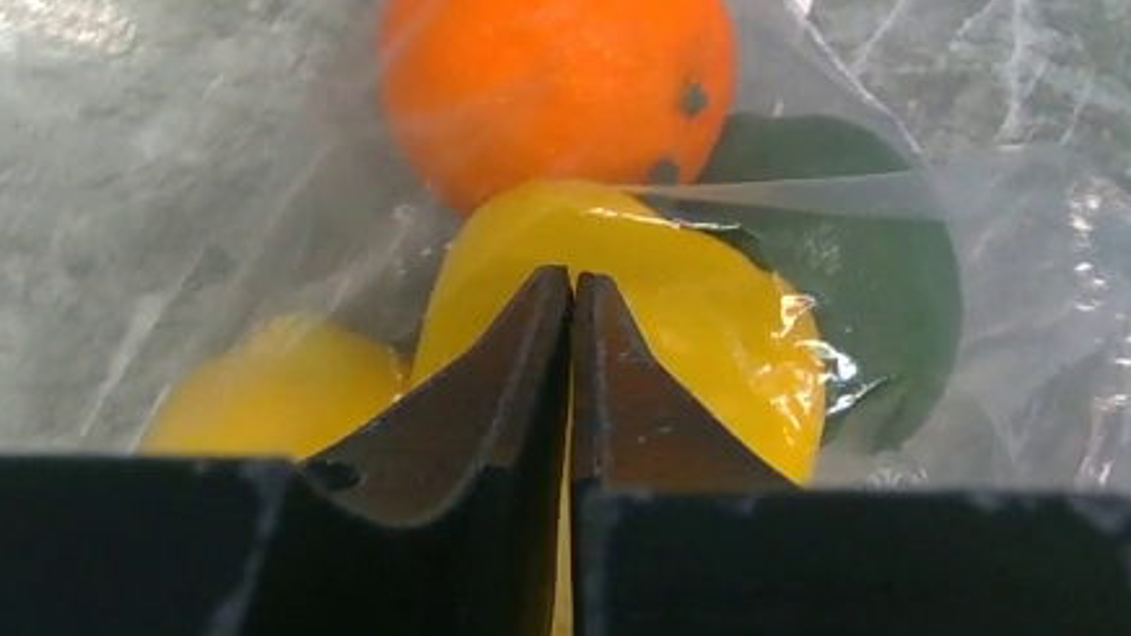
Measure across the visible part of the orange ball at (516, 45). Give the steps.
Physical size ~ 8.3 cm
Edges: (381, 63), (731, 18)
Size in pixels = sqrt((731 - 381)**2 + (63 - 18)**2) = 353 px
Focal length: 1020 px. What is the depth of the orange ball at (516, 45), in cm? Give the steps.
Distance = focal length * physical size / size in pixels = 1020 * 8.3 / 353 = 24.0 cm
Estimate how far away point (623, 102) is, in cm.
22.3
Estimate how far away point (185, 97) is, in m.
0.225
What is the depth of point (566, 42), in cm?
21.8
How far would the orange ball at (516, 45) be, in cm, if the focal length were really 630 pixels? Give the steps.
Distance = focal length * physical size / size in pixels = 630 * 8.3 / 353 = 14.8 cm
